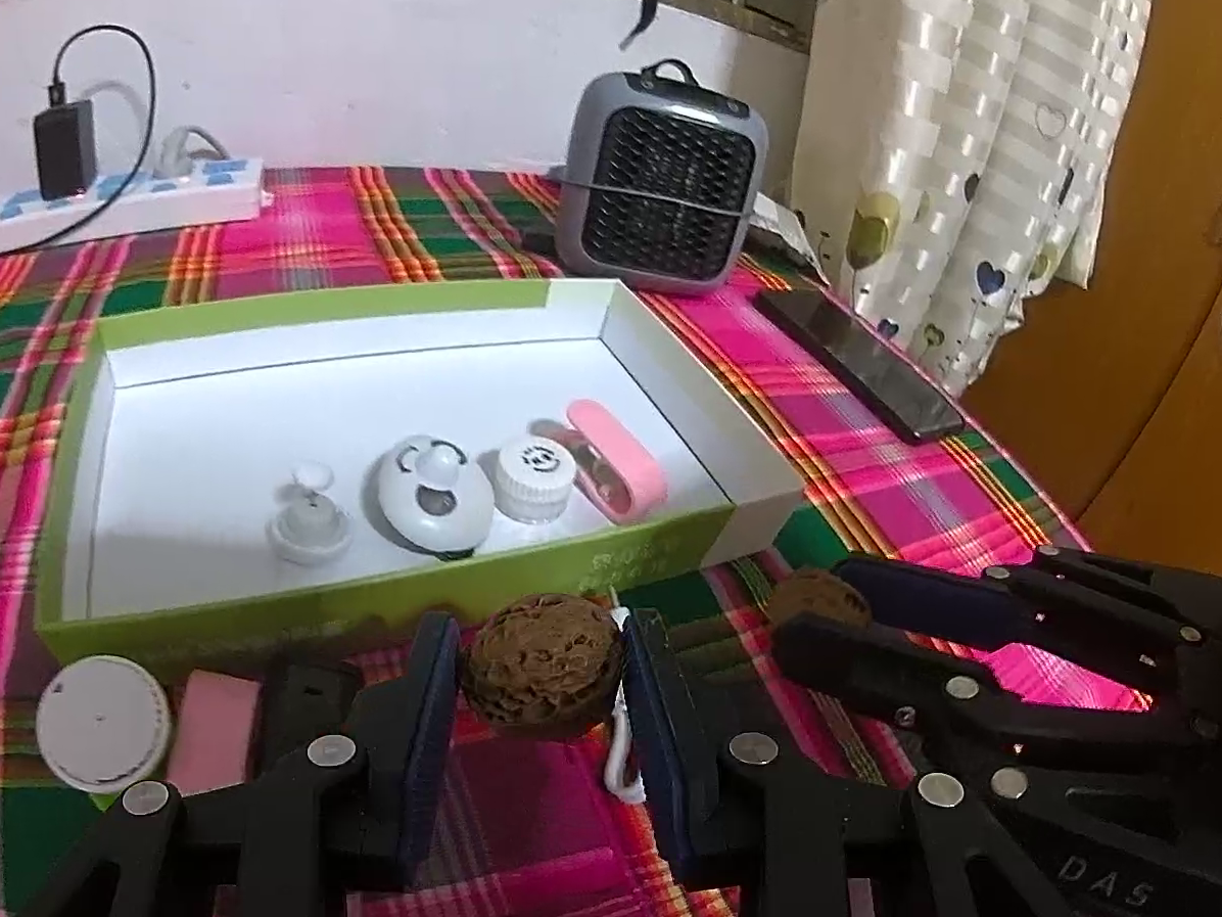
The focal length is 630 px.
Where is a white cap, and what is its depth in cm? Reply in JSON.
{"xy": [534, 478], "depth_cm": 21.0}
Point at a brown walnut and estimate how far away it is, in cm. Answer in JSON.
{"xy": [543, 670], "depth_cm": 10.7}
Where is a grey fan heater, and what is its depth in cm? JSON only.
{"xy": [661, 179], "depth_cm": 33.3}
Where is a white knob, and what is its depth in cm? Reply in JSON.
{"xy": [308, 525], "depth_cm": 17.8}
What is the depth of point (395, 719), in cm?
8.6
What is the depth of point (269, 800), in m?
0.07
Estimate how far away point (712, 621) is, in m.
0.20
